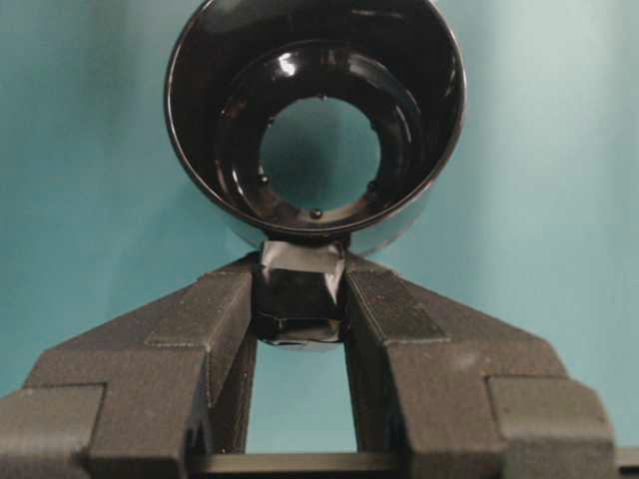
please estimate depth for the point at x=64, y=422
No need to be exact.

7 centimetres

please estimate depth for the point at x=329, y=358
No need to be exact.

21 centimetres

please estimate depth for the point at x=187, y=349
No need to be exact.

9 centimetres

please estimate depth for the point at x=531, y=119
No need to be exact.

23 centimetres

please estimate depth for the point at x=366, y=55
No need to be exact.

17 centimetres

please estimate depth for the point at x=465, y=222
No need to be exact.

22 centimetres

